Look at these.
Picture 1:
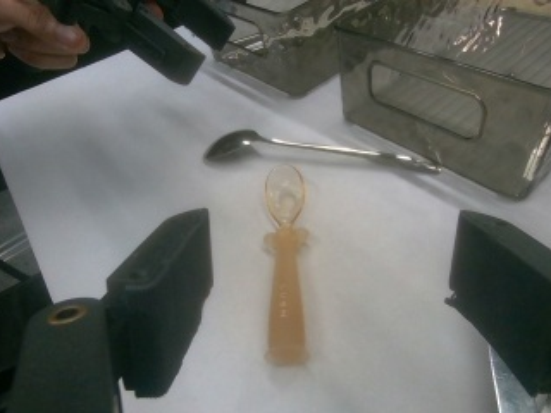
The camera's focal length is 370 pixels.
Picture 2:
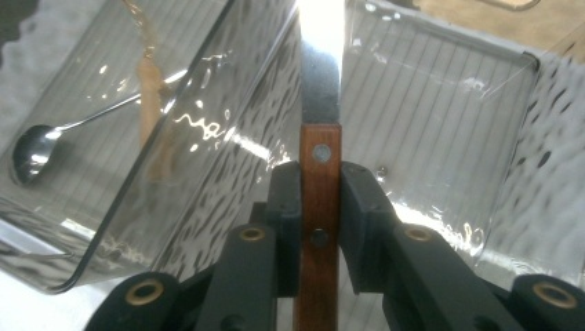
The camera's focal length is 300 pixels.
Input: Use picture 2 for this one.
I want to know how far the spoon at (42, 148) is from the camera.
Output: 211mm, roughly.
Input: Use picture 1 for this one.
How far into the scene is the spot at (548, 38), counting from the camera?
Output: Roughly 335mm.
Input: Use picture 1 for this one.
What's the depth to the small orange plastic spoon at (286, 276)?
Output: Estimated at 205mm.
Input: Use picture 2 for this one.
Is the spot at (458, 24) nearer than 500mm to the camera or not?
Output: yep
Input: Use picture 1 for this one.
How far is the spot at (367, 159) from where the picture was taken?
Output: The depth is 271mm.
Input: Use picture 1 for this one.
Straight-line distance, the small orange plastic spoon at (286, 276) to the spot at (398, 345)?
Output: roughly 67mm
